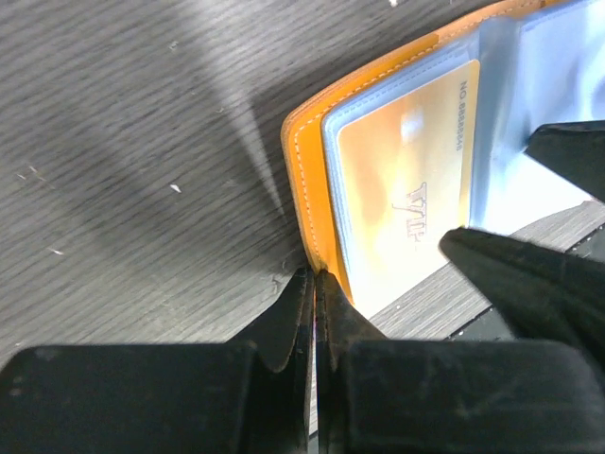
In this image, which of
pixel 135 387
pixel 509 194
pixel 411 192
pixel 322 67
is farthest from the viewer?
pixel 509 194

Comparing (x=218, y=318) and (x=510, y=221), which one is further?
(x=510, y=221)

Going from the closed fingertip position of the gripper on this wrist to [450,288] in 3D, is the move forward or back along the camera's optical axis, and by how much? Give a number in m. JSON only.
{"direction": "forward", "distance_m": 0.060}

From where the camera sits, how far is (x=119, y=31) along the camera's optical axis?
9.0 cm

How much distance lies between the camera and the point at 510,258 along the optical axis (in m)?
0.109

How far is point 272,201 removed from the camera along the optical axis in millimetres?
131

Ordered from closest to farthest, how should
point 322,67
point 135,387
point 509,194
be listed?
point 135,387 < point 322,67 < point 509,194

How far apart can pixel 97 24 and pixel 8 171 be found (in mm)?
39

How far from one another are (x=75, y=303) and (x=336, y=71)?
101 mm

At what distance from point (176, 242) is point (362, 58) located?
7.7 cm

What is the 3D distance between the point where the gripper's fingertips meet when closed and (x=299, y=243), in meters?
0.014

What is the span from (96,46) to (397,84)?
7.5cm

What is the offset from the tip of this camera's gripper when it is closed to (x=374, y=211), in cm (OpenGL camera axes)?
(2.1, 2.4, 1.5)

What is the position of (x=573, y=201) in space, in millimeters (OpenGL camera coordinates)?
(129, 12, -187)

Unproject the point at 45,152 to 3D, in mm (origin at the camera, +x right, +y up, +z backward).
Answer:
(-59, 17, -96)

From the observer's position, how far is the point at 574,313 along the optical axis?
3.76 inches

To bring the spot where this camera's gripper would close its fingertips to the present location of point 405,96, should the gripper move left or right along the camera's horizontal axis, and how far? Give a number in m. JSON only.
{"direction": "right", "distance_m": 0.027}

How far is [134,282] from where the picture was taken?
0.125m

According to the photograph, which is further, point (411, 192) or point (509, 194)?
point (509, 194)

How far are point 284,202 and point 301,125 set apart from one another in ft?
0.108

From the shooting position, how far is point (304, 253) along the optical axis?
14.9cm

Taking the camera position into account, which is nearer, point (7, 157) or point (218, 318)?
point (7, 157)

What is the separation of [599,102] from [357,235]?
11.2 cm

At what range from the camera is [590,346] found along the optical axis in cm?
9.5

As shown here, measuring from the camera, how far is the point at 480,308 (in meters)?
0.238

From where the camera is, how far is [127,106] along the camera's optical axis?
0.098 m

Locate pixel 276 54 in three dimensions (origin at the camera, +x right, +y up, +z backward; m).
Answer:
(-0.007, 0.045, -0.107)
